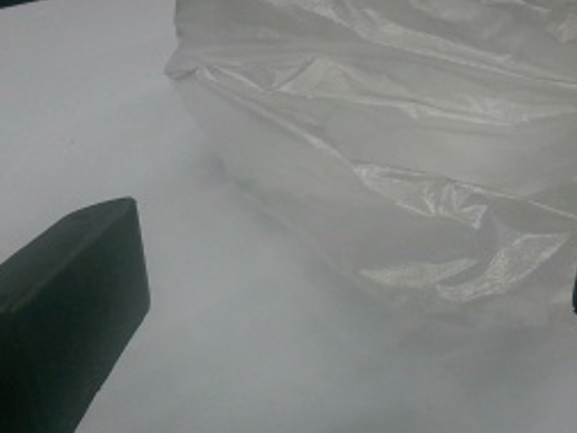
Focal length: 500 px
Prompt: What's the distance between the bag at (436, 103) and the spot at (144, 133)? [metres] Leave out the unit.
Response: 0.151

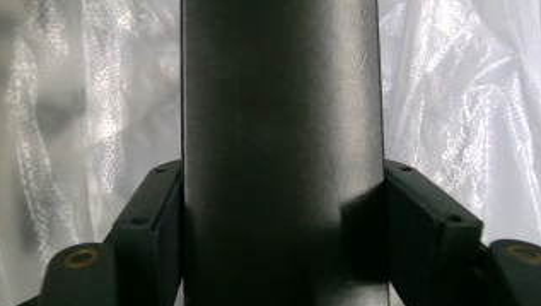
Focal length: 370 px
Prompt: What's the distance between the box at (280, 127) and the spot at (314, 146)? [metres] Leave out the unit.
Response: 0.009

